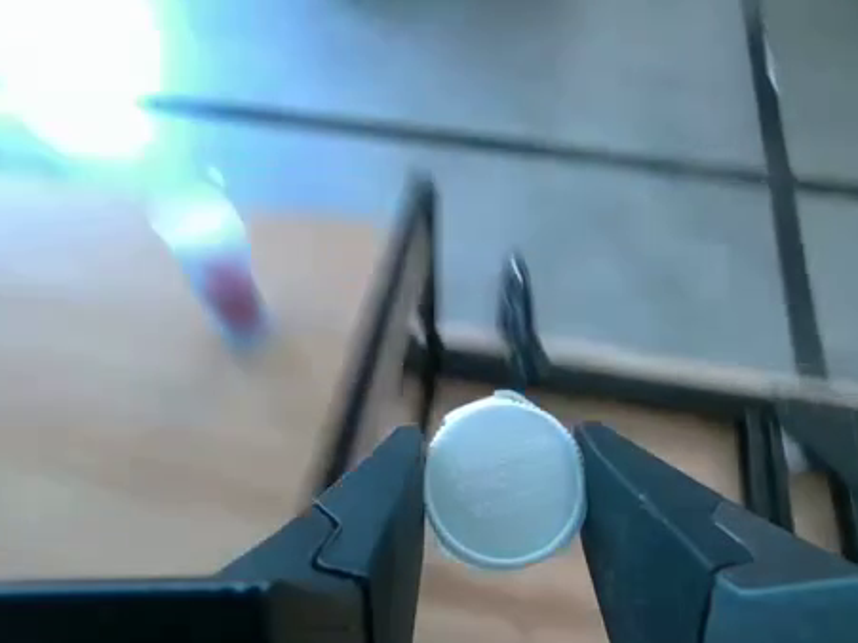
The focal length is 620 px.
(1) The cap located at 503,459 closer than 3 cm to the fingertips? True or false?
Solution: True
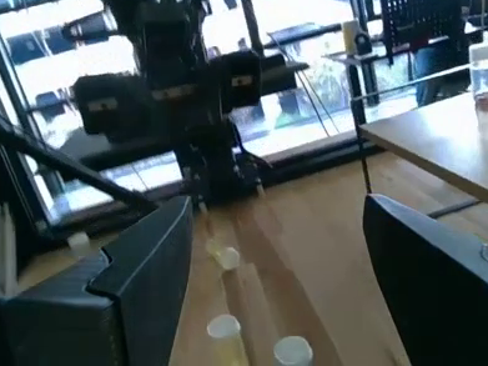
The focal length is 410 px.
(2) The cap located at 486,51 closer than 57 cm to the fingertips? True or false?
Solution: True
